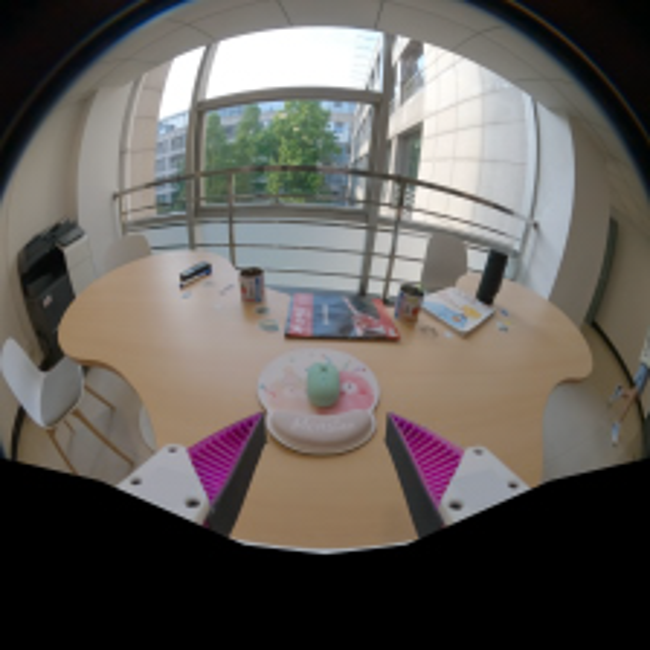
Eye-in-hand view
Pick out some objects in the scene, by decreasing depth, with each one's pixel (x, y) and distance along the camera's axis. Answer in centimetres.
white chair: [445, 259], 149.7 cm
white chair: [123, 251], 117.5 cm
black cylinder: [497, 262], 74.8 cm
white book: [459, 311], 73.8 cm
tin can: [251, 277], 67.0 cm
red and black magazine: [311, 314], 66.6 cm
tin can: [410, 297], 64.1 cm
green apple-shaped object: [323, 381], 42.8 cm

